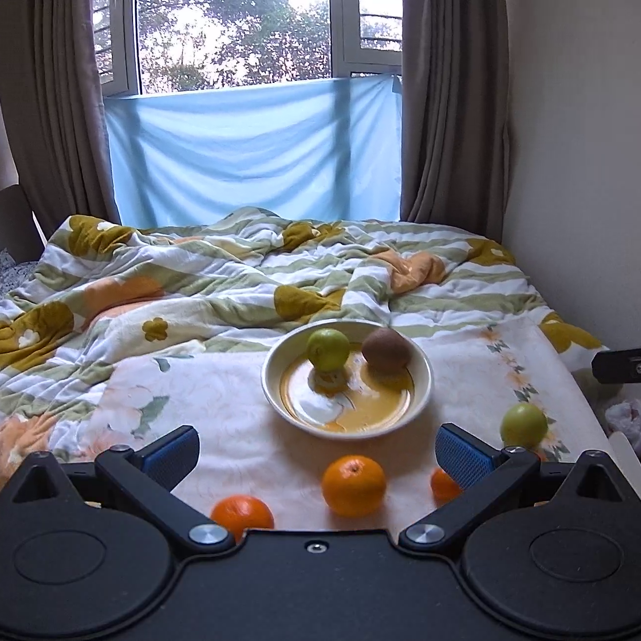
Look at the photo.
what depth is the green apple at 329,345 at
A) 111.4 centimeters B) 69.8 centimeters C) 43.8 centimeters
C) 43.8 centimeters
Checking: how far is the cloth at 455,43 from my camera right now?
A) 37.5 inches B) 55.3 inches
A) 37.5 inches
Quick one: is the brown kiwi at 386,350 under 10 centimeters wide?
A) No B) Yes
B) Yes
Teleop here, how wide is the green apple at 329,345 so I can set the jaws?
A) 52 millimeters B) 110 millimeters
A) 52 millimeters
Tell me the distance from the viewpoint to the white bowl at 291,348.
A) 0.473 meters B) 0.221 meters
A) 0.473 meters
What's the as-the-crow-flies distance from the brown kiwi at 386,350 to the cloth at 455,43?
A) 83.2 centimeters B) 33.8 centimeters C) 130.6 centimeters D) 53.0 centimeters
C) 130.6 centimeters
